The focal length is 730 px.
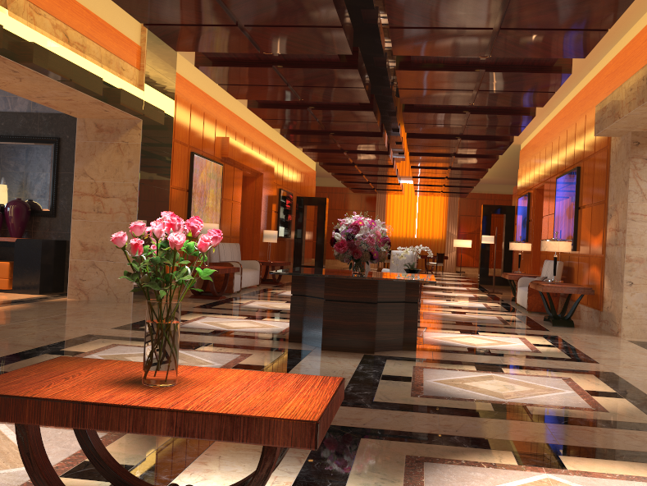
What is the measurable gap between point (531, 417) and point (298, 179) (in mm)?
20280

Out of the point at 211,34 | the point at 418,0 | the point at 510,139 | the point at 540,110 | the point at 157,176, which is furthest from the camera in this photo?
the point at 540,110

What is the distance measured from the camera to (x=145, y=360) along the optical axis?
247 cm

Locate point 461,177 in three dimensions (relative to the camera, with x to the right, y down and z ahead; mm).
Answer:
(4276, -2023, 22525)

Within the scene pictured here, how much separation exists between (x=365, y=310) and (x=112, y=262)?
527 cm

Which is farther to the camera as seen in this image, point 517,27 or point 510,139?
point 510,139

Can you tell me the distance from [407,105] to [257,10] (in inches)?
212

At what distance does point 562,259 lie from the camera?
13690mm

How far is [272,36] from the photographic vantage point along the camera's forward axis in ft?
26.1

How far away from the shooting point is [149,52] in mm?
10978

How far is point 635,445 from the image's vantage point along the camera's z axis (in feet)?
13.5

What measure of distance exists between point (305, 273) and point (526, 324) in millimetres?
4982

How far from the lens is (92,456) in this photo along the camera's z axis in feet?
8.95

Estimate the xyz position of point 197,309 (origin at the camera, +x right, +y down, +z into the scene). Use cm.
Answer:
(-180, 95, 1036)

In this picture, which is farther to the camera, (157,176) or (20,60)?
(157,176)

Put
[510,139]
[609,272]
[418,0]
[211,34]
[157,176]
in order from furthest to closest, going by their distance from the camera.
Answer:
[510,139], [157,176], [609,272], [211,34], [418,0]

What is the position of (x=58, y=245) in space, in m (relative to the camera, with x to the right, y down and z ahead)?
(-4.32, 0.05, 11.86)

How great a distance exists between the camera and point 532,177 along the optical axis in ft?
59.2

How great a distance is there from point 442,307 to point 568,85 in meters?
4.73

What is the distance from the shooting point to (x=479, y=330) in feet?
31.5

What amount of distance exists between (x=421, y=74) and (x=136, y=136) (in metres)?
4.37

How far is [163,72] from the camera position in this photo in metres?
11.6

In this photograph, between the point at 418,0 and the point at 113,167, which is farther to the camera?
the point at 113,167
